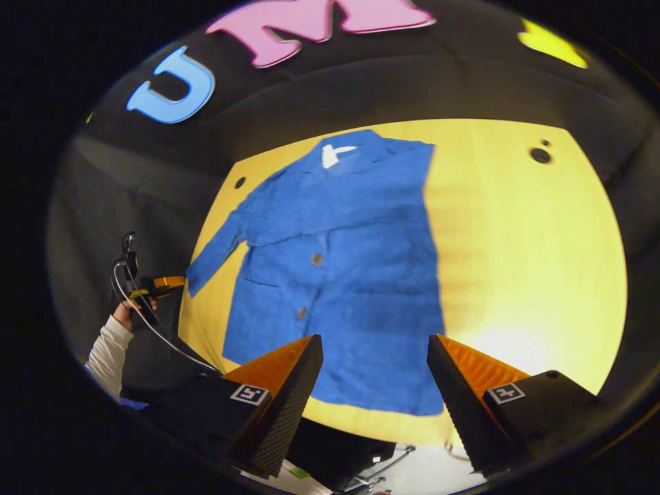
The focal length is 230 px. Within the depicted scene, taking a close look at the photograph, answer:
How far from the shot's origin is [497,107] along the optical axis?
11.07 inches

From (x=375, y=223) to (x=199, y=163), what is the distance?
0.85m

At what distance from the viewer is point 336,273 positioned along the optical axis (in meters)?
0.36

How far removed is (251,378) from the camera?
8.3 centimetres

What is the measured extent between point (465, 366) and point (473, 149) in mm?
454

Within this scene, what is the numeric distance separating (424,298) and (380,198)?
213mm

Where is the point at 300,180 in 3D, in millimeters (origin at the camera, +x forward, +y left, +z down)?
(520, 79, -188)

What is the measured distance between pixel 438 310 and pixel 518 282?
0.13 metres

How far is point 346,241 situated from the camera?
38.0cm

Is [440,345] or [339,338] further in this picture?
[339,338]

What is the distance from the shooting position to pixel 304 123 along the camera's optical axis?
523 mm

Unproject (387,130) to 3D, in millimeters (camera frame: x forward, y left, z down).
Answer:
(468, -133, -340)

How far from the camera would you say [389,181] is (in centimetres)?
38.5

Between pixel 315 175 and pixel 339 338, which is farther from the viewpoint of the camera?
pixel 315 175

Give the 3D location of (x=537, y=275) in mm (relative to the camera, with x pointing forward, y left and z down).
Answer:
(203, -293, 44)

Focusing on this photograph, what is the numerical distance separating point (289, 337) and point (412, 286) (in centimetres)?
22.9

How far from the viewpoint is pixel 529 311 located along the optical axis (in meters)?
0.19

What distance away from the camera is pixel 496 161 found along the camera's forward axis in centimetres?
30.1

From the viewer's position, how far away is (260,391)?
0.07 meters

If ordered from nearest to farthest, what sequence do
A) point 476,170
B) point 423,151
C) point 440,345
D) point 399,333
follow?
point 440,345 < point 399,333 < point 476,170 < point 423,151

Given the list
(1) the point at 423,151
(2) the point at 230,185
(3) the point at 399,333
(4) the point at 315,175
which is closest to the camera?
(3) the point at 399,333

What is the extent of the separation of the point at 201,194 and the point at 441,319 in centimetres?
101.5
